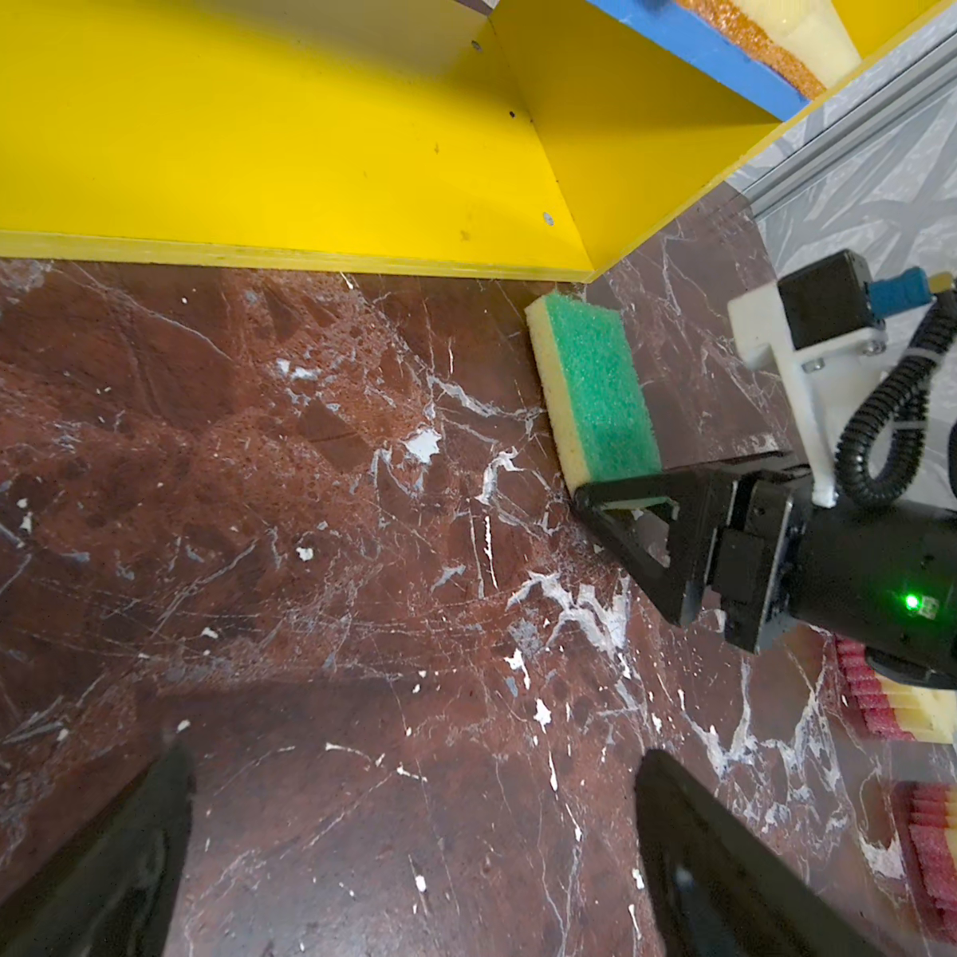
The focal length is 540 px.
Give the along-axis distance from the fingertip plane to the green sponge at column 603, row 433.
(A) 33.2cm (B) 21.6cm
(B)
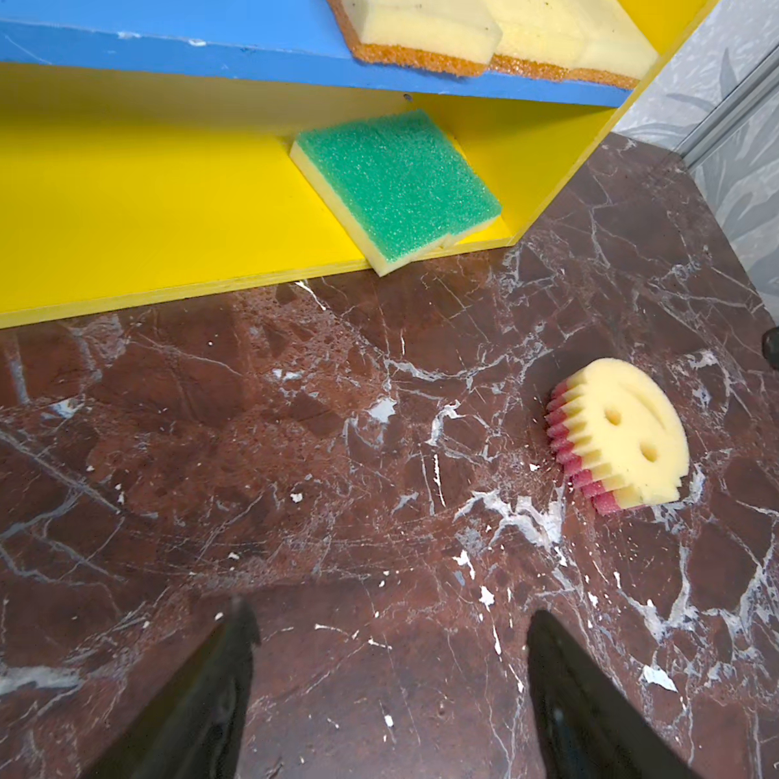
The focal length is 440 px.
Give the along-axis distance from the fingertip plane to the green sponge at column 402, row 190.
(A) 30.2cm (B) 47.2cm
(A)
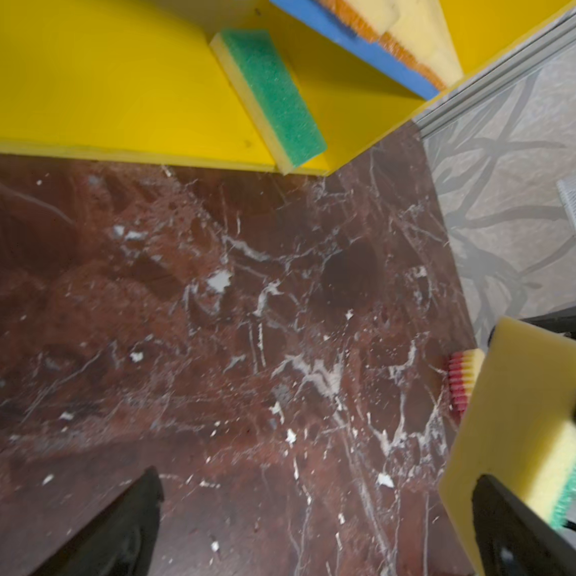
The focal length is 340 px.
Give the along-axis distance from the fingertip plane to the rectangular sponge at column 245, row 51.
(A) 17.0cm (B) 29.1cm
(B)
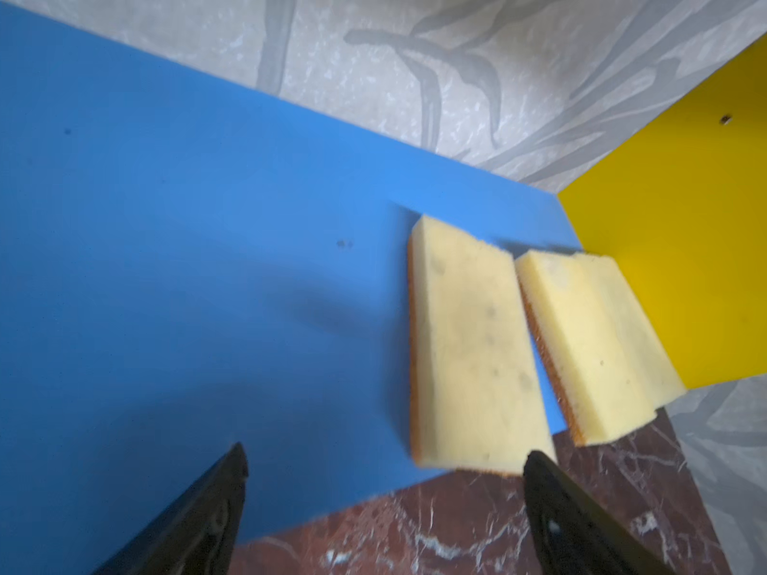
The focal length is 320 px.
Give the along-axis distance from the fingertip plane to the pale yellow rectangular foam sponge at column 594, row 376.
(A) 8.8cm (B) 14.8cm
(A)
